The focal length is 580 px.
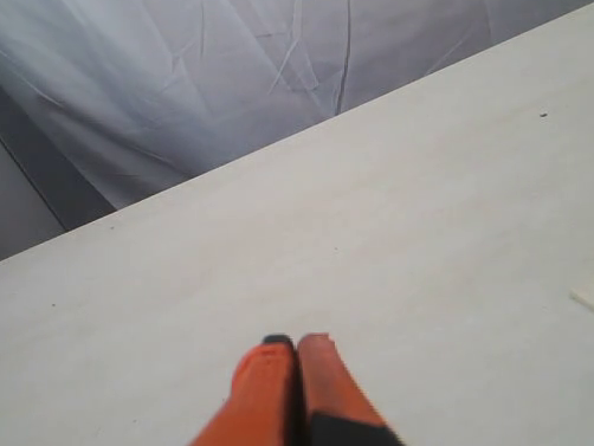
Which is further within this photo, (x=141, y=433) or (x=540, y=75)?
(x=540, y=75)

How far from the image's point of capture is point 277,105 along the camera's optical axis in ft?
2.74

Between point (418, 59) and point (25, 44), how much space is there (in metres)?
0.54

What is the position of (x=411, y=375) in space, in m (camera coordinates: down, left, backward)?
(0.088, -0.066, -0.336)

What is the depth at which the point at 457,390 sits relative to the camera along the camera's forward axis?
317 mm

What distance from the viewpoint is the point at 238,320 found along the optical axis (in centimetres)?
43.9

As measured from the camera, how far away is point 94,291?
0.56 metres

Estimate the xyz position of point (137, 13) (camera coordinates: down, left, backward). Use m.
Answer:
(-0.269, 0.204, -0.750)

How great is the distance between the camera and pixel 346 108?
2.778ft

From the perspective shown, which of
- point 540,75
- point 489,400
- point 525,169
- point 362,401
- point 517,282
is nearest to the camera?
point 362,401

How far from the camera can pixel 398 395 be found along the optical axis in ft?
1.08

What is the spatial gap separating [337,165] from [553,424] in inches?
13.75

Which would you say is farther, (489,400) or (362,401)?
(489,400)

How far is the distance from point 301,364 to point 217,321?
0.36 meters

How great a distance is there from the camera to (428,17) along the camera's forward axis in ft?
2.60

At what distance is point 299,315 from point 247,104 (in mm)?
481

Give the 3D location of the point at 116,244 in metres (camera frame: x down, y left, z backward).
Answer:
(0.023, 0.194, -0.624)

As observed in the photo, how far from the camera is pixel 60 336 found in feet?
1.69

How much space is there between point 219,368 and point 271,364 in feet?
1.04

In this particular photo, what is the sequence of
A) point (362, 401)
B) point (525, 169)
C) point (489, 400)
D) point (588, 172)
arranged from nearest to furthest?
point (362, 401) → point (489, 400) → point (588, 172) → point (525, 169)

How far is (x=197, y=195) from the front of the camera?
0.65 meters

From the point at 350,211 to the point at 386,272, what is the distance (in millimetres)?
99

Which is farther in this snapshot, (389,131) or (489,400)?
(389,131)
